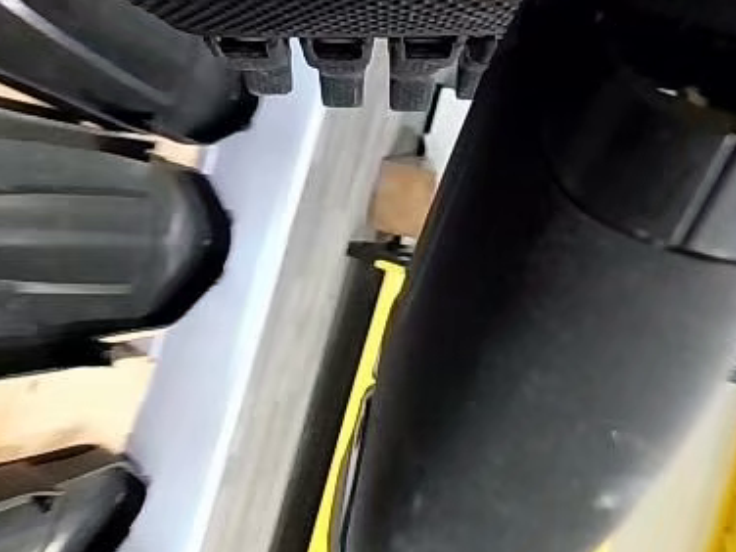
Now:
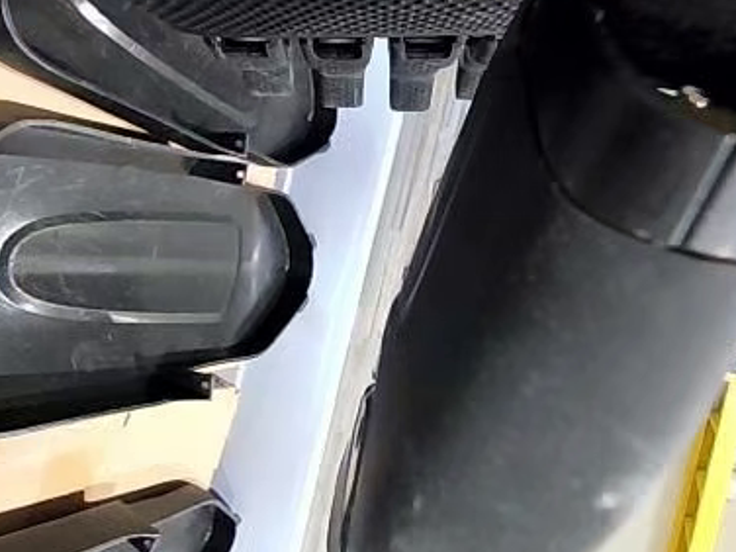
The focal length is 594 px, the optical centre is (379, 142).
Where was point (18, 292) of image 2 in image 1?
out of view
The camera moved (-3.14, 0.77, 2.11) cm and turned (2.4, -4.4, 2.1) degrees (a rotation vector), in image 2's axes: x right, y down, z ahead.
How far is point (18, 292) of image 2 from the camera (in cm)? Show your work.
Same point in image 1: out of view, so can't triangulate
Depth ~ 30.1 cm
